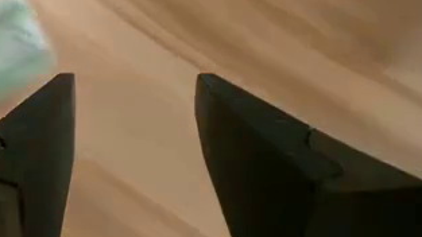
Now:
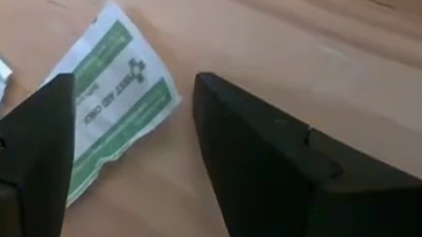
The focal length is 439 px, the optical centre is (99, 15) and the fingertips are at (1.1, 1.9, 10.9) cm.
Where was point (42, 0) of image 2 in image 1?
out of view
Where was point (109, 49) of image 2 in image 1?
[6, 16]
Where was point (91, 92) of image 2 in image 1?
out of view
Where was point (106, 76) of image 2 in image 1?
[1, 37]
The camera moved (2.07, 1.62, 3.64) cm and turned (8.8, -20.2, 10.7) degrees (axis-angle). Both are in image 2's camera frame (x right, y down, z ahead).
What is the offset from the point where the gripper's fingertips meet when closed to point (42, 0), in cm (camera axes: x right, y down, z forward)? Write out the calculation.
In image 1: out of view, so can't triangulate
Depth by eye ≈ 13.5 cm
Right of the camera = (x − centre x) × depth ÷ focal length = (42 − 99) × 13.5 ÷ 439 = -1.8 cm
Down from the camera = (y − centre y) × depth ÷ focal length = (0 − 15) × 13.5 ÷ 439 = -0.5 cm
Offset = (right, down, depth) − fingertips = (-1.8, -0.5, 13.5) − (1.1, 1.9, 10.9) = (-2.9, -2.4, 2.6) cm
Between the fingers? no
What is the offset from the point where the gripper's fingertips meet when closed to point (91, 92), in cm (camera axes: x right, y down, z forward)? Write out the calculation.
In image 1: out of view, so can't triangulate
Depth by eye ≈ 12.4 cm
Right of the camera = (x − centre x) × depth ÷ focal length = (91 − 99) × 12.4 ÷ 439 = -0.2 cm
Down from the camera = (y − centre y) × depth ÷ focal length = (92 − 15) × 12.4 ÷ 439 = 2.2 cm
Offset = (right, down, depth) − fingertips = (-0.2, 2.2, 12.4) − (1.1, 1.9, 10.9) = (-1.3, 0.3, 1.5) cm
Between the fingers? maybe
